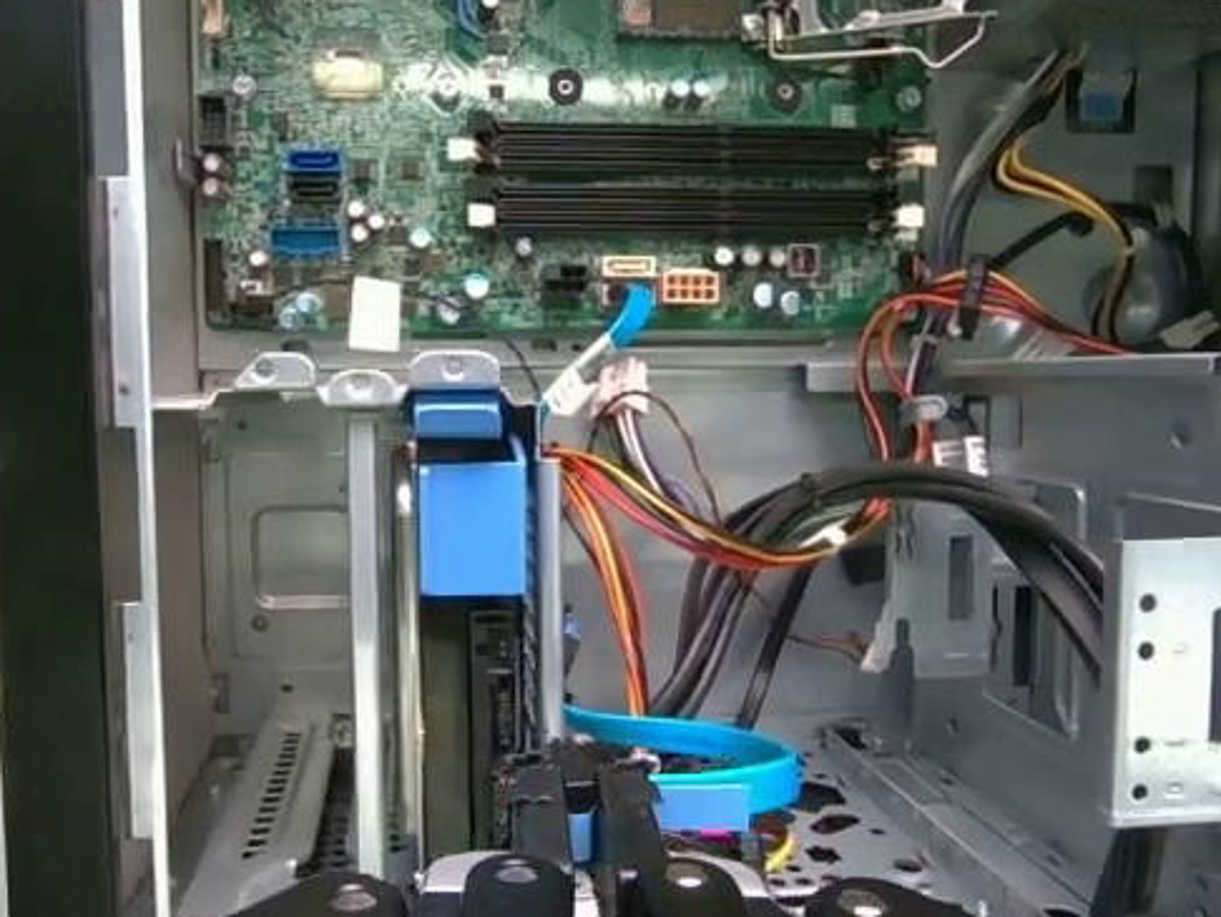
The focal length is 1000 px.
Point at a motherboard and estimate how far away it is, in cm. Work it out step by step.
Position in the image: (491, 94)
Endpoints: (197, 82), (923, 82)
Size in the image = 923 − 197 = 726 px
Actual size ≈ 24.6 cm
Distance from the camera = focal length × actual size / size in the image = 1000 × 24.6 / 726 = 33.9 cm
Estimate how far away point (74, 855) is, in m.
0.177
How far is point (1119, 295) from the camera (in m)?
0.320
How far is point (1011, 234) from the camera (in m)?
0.359
